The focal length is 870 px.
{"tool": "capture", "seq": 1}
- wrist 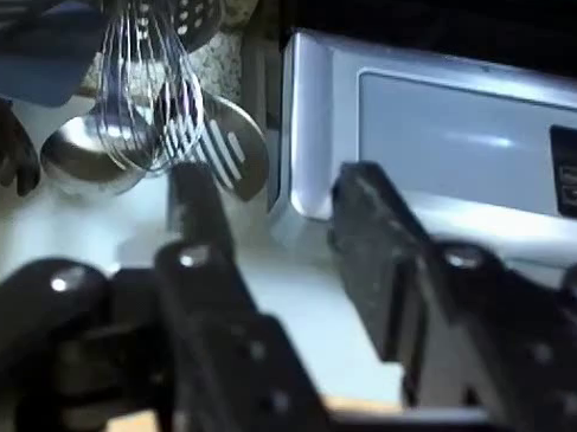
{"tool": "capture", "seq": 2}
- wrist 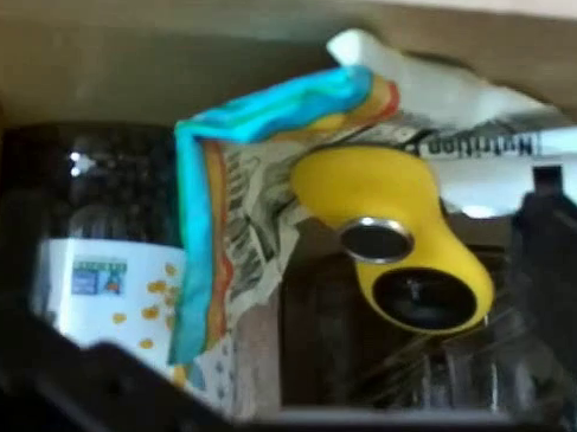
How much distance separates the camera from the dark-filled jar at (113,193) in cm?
The camera's distance to the dark-filled jar at (113,193) comes out to 20.5 cm.
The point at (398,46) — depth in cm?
The estimated depth of the point at (398,46) from the camera is 15.2 cm.
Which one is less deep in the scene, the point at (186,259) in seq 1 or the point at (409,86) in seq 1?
Depth-wise, of the point at (186,259) in seq 1 and the point at (409,86) in seq 1, the nearer is the point at (186,259) in seq 1.
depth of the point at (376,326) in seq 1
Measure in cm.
Seen from the camera, the point at (376,326) in seq 1 lies at a depth of 15.4 cm.
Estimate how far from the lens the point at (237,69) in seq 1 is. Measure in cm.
The camera depth at the point at (237,69) in seq 1 is 85.3 cm.
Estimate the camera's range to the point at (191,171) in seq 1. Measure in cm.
The point at (191,171) in seq 1 is at a depth of 16.2 cm.
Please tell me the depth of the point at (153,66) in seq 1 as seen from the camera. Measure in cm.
Measured from the camera, the point at (153,66) in seq 1 is 65.2 cm away.
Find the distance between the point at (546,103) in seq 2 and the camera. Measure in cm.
Along the camera's viewing axis, the point at (546,103) in seq 2 is 18.4 cm out.
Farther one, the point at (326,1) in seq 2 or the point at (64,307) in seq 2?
Comparing the point at (326,1) in seq 2 with the point at (64,307) in seq 2, the object at greater depth is the point at (64,307) in seq 2.
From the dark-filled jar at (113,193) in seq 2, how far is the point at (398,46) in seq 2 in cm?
Straight-line distance, the dark-filled jar at (113,193) in seq 2 to the point at (398,46) in seq 2: 8.3 cm.
